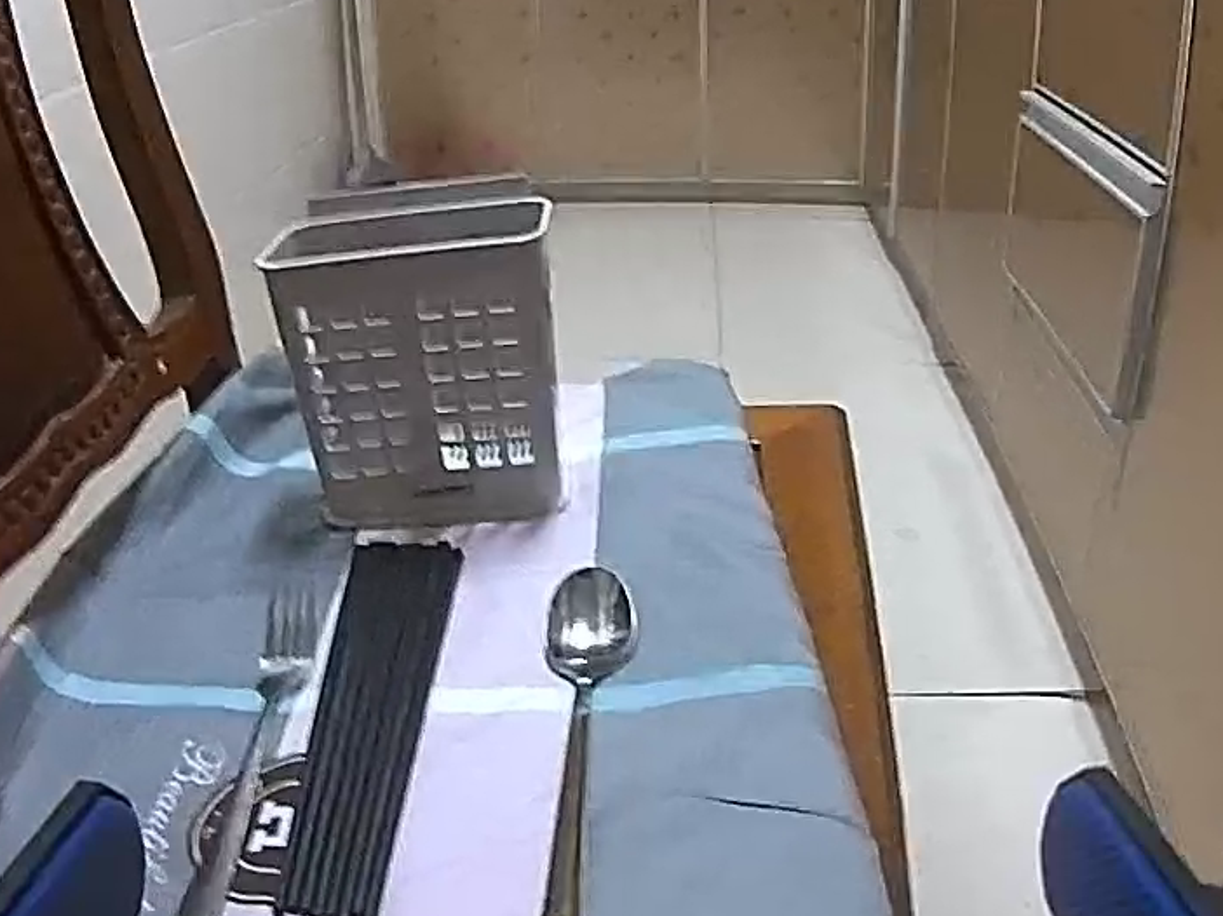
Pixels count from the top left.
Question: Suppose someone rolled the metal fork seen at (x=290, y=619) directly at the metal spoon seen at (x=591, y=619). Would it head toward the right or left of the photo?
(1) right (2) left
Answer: 1

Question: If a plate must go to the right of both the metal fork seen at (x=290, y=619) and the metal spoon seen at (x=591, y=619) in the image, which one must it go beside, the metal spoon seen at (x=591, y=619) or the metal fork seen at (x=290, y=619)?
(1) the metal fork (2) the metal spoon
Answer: 2

